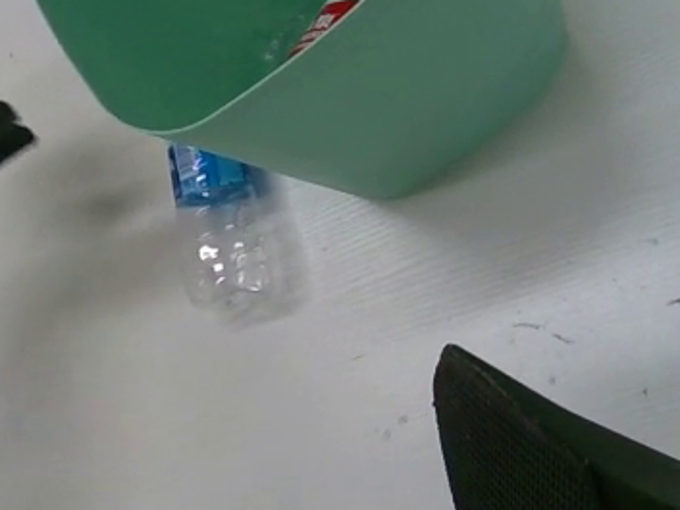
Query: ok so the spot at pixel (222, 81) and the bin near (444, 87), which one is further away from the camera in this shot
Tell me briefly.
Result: The spot at pixel (222, 81) is further.
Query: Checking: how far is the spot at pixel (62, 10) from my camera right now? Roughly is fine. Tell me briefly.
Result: Looks like 35 cm.
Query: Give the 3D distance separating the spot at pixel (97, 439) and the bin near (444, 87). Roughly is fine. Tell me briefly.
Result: roughly 42 cm
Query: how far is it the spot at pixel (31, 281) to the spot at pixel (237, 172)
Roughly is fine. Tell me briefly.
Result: The distance is about 24 cm.
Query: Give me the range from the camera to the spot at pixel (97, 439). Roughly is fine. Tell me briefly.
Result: Its depth is about 61 cm.
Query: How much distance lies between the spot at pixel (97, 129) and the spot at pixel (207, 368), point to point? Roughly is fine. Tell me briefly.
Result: Close to 23 cm.
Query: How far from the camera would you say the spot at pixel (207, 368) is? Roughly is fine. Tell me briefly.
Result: I'd estimate 58 cm.
